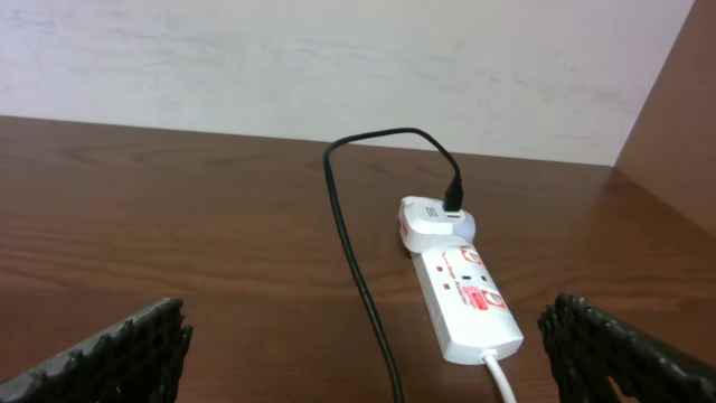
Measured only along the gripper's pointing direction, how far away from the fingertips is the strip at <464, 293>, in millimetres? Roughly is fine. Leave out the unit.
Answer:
177
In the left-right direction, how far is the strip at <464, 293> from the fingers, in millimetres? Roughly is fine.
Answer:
93 right
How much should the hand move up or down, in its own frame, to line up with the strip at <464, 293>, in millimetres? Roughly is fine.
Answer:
130 down
